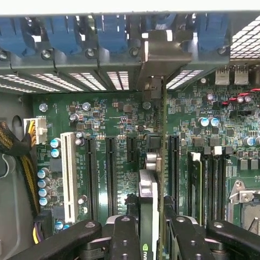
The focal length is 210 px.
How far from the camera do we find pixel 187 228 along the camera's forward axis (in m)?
0.098

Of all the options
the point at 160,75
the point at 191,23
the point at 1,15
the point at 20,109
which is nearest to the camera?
the point at 1,15

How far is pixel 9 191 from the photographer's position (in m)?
0.182

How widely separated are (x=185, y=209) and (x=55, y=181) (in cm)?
13.6

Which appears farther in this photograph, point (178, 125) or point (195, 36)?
point (178, 125)

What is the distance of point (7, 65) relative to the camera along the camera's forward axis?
10.2cm

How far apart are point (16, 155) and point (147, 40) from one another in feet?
0.404

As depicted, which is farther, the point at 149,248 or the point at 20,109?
the point at 20,109

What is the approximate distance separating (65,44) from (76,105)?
12.4 centimetres

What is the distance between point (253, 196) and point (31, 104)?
0.242 m

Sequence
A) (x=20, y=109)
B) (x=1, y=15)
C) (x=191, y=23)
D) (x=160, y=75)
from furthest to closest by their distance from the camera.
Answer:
(x=20, y=109) → (x=160, y=75) → (x=191, y=23) → (x=1, y=15)

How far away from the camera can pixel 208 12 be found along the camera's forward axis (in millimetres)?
59

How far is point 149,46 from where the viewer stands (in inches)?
3.79

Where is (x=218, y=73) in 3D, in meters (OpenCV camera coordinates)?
(0.081, -0.052, 0.193)

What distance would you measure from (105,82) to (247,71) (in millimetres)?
134

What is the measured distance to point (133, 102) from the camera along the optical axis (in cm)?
21.1

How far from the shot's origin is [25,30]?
9.0 centimetres

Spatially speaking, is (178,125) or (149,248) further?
(178,125)

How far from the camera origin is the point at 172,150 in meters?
0.208

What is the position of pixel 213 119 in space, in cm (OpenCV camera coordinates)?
(8.1, -1.0, 20.5)

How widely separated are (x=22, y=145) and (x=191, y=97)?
0.510 feet

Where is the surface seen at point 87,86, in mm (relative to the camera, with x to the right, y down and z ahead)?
(-34, -34, 170)

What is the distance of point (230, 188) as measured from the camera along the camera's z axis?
215mm
